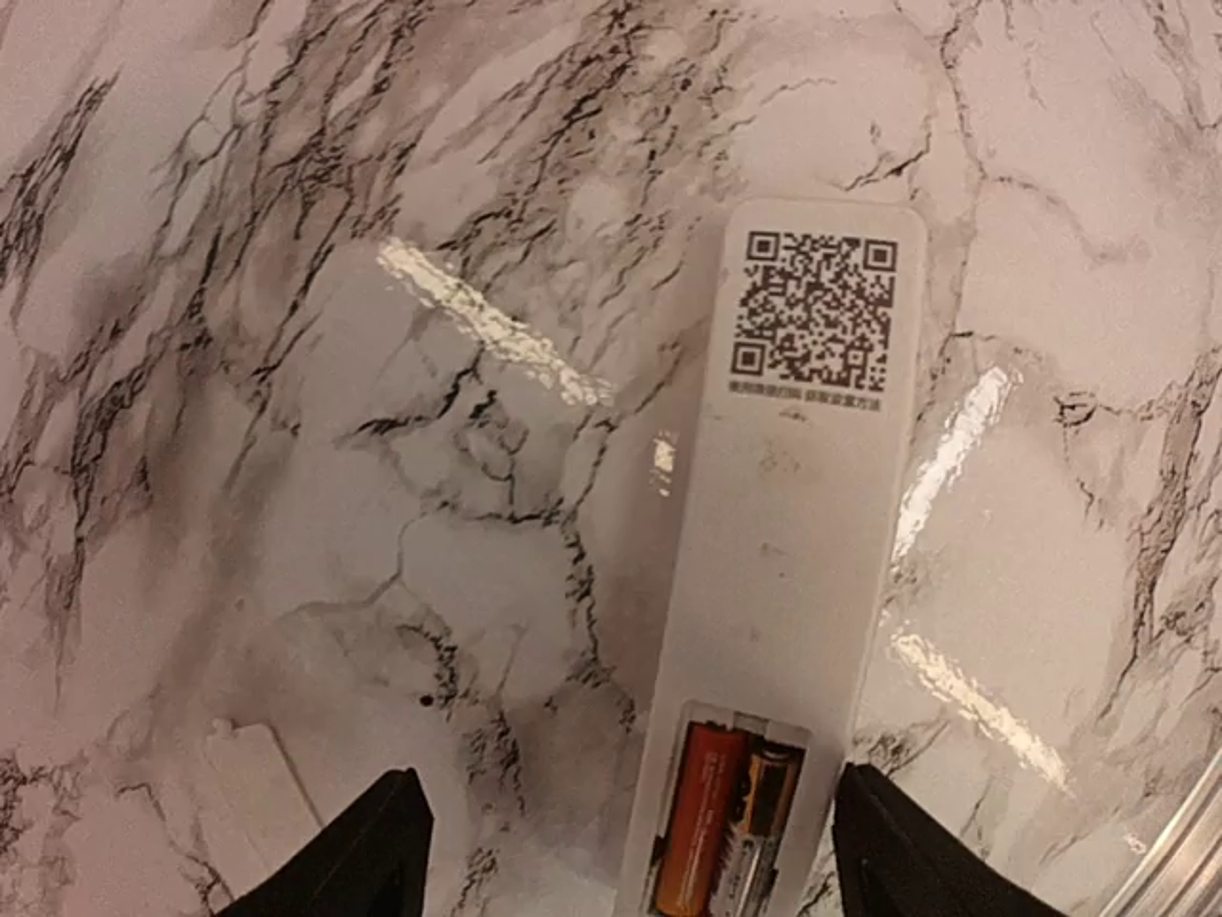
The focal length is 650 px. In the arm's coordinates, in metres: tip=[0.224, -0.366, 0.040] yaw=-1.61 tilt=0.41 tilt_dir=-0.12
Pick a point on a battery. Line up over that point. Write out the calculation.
Battery: pixel (715, 753)
Where the gripper would land: (624, 730)
Gap right in the image ≈ 0.016 m
Gap up in the image ≈ 0.003 m
Image right, in the arm's axes = (cos(yaw), sin(yaw)) = (cos(-1.61), sin(-1.61)) = (-0.039, -0.999)
Image up, in the arm's axes = (-sin(yaw), cos(yaw)) = (0.999, -0.039)
Move = gap right * image right + gap up * image up = 0.016 * (-0.039, -0.999) + 0.003 * (0.999, -0.039) = (0.002, -0.016) m
Goal = tip + move = (0.224, -0.366) + (0.002, -0.016) = (0.226, -0.382) m
Distance to move = sqrt(0.002^2 + (-0.016)^2) = 0.016 m
Lined up before moving (within 0.02 m)? 0.016 < 0.02, so yes
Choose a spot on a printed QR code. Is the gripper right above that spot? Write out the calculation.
Printed QR code: pixel (812, 325)
Where the gripper would land: (624, 730)
Gap right in the image ≈ 0.033 m
Gap up in the image ≈ 0.077 m
Image right, in the arm's axes = (cos(yaw), sin(yaw)) = (cos(-1.61), sin(-1.61)) = (-0.039, -0.999)
Image up, in the arm's axes = (-sin(yaw), cos(yaw)) = (0.999, -0.039)
Move = gap right * image right + gap up * image up = 0.033 * (-0.039, -0.999) + 0.077 * (0.999, -0.039) = (0.076, -0.036) m
Goal = tip + move = (0.224, -0.366) + (0.076, -0.036) = (0.300, -0.402) m
Distance to move = sqrt(0.076^2 + (-0.036)^2) = 0.084 m
Lined up (within 0.02 m)? 0.084 >= 0.02, so no
